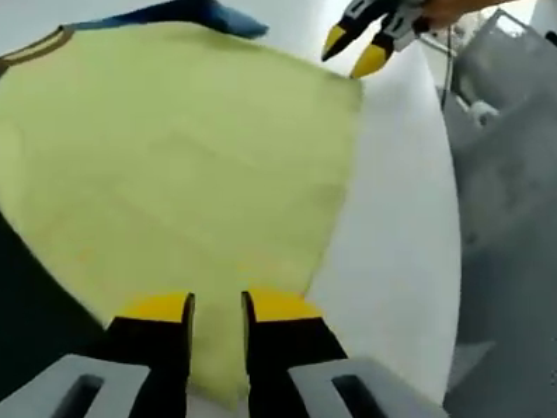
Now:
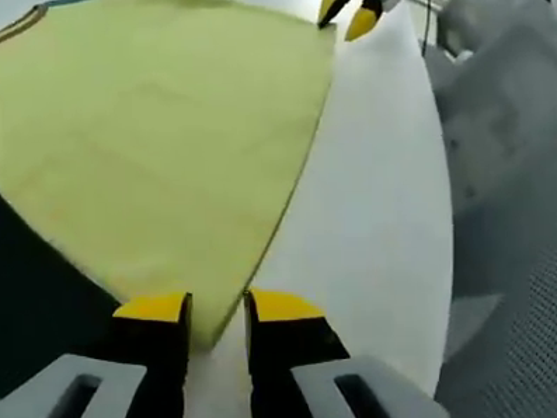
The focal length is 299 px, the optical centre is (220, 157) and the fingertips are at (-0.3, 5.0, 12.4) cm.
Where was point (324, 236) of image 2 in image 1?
[346, 302]
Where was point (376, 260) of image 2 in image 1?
[390, 320]
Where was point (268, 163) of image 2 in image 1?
[297, 230]
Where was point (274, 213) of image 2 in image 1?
[301, 279]
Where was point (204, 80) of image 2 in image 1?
[234, 135]
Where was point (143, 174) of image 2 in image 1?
[172, 235]
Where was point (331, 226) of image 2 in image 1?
[353, 293]
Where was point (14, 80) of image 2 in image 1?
[36, 110]
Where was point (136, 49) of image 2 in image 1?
[166, 93]
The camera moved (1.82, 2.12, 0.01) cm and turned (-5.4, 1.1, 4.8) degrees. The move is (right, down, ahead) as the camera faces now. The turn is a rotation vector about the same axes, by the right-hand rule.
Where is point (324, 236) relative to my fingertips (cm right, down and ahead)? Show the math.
In image 1: (346, 302)
Lens distortion: too large to triangulate
Depth by eye ≈ 15.6 cm
Right of the camera ≈ 5.8 cm
Down from the camera ≈ 4.4 cm
From the fingertips = (right, down, depth) - fingertips = (5.8, 4.4, 15.6) - (-0.3, 5.0, 12.4) = (6.1, -0.6, 3.2) cm
Is that point where the fingertips would close? no
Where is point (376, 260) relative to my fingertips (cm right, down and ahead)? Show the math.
In image 1: (390, 320)
Lens distortion: too large to triangulate
Depth by eye ≈ 14.6 cm
Right of the camera ≈ 8.9 cm
Down from the camera ≈ 5.9 cm
From the fingertips = (right, down, depth) - fingertips = (8.9, 5.9, 14.6) - (-0.3, 5.0, 12.4) = (9.2, 0.9, 2.2) cm
Is that point where the fingertips would close? no
